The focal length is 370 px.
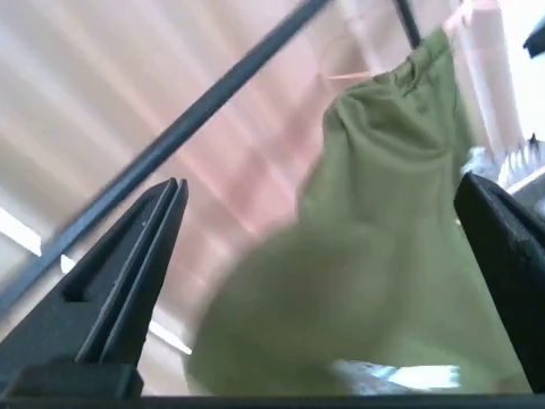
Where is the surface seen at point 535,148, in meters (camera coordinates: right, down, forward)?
(0.662, -0.142, 0.878)

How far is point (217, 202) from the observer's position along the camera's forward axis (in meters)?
0.75

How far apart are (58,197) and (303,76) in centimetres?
51.4

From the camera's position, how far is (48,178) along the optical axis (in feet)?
1.93

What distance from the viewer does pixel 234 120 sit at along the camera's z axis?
71.2 cm

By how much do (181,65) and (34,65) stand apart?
20.8 centimetres

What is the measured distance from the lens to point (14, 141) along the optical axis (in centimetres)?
55.3

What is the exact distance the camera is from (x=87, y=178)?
61.8 cm

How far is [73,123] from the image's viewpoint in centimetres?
57.1

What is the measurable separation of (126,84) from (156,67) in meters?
0.06

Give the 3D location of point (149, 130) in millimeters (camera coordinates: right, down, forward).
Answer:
(-212, -129, 646)

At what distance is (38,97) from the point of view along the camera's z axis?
0.54 meters

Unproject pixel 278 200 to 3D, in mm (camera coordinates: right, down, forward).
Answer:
(15, -9, 813)

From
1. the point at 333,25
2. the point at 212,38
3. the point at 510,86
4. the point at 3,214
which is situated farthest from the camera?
the point at 510,86

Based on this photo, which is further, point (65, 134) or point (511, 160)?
point (511, 160)

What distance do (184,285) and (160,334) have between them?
0.10 meters

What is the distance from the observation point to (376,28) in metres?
0.86

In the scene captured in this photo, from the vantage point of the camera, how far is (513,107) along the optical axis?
1.27m

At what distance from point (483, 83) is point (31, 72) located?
1204 mm

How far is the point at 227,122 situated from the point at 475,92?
86.5cm

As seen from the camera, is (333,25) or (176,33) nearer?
(176,33)

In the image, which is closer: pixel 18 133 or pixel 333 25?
pixel 18 133

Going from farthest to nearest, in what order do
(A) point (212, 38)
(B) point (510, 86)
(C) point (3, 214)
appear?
(B) point (510, 86), (A) point (212, 38), (C) point (3, 214)
